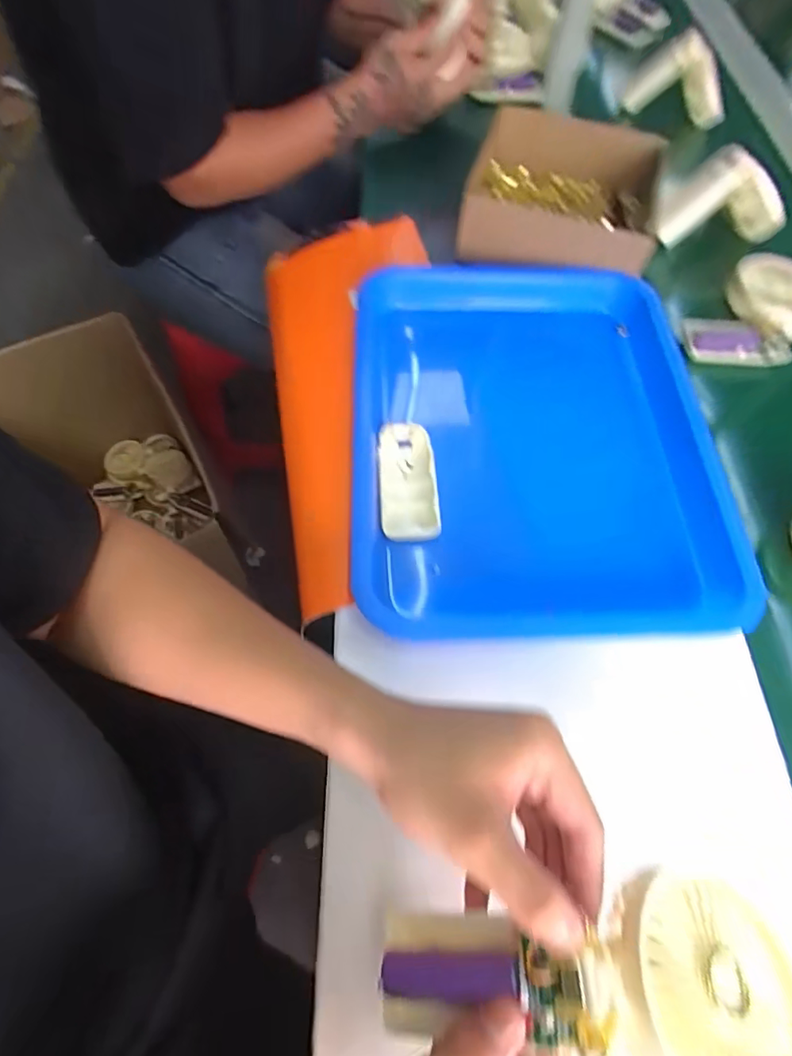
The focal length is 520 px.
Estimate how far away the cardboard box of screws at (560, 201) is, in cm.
58.9
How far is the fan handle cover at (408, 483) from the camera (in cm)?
43.8
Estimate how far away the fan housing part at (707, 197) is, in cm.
60.3
